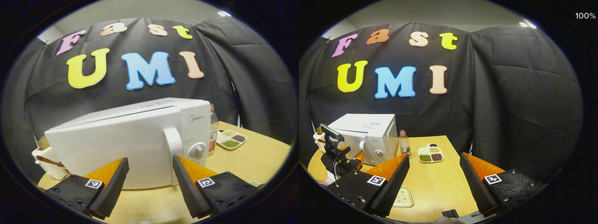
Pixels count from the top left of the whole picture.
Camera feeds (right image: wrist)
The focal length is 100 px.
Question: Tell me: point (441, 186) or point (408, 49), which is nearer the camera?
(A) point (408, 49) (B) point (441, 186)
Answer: (B)

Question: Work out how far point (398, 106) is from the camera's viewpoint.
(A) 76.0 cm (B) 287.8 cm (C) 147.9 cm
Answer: (A)

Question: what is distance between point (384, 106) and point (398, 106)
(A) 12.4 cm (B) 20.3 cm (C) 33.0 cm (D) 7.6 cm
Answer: (A)

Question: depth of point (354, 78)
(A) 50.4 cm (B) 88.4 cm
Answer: (A)

